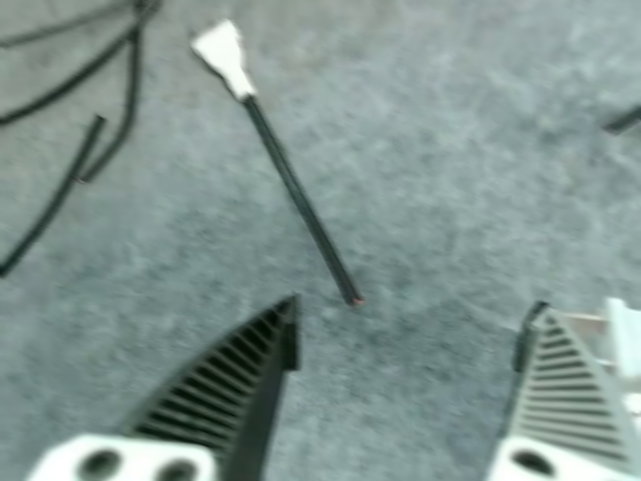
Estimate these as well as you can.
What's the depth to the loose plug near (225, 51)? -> 236 mm
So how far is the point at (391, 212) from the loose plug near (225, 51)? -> 117 mm
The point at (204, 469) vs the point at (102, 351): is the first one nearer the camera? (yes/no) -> Yes
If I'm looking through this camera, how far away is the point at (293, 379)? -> 206 mm
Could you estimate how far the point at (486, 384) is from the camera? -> 191 mm
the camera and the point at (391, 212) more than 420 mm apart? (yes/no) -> No
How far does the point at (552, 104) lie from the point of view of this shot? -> 204 mm
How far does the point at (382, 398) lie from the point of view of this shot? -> 198 mm
